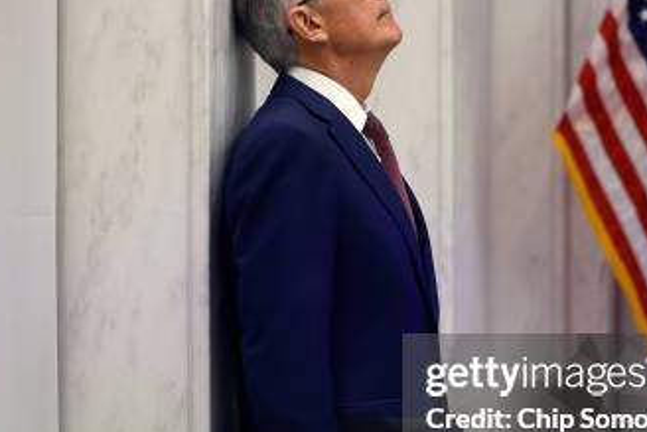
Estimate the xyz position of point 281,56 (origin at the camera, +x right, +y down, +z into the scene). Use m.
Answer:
(-0.08, -0.30, 3.32)

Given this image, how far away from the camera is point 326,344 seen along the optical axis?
294 centimetres

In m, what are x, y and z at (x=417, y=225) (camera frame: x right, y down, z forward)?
(0.18, 0.02, 3.38)

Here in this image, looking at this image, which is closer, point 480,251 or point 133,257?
point 133,257

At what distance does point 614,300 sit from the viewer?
737cm

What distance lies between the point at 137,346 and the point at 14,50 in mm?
584

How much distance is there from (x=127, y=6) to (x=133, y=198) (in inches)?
13.8

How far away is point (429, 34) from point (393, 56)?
13 cm

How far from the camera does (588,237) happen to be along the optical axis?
23.8 ft

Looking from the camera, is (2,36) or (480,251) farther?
(480,251)

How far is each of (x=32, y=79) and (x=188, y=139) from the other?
31cm

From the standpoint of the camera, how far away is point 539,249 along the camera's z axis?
714 centimetres

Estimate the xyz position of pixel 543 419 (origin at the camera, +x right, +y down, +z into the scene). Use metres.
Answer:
(0.95, 0.88, 7.64)

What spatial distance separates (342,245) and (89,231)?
513 mm

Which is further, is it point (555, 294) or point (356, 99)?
point (555, 294)

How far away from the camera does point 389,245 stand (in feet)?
10.1

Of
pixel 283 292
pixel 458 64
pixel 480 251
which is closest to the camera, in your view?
pixel 283 292

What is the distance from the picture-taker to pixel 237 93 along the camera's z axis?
344cm

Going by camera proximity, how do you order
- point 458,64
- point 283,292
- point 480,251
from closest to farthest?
1. point 283,292
2. point 458,64
3. point 480,251

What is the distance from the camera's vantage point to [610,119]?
6662 millimetres

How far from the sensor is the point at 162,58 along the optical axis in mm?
3210

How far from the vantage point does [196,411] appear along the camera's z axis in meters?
3.19

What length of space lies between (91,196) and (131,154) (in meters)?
0.11
